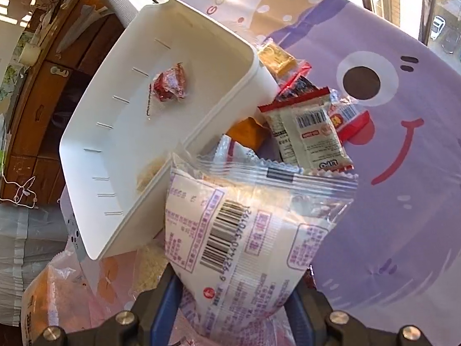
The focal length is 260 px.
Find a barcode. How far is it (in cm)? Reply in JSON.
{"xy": [226, 223], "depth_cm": 8.6}
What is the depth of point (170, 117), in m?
0.332
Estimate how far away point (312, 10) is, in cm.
23.0
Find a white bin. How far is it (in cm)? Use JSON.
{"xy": [110, 140], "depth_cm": 40.9}
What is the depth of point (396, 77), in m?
0.188
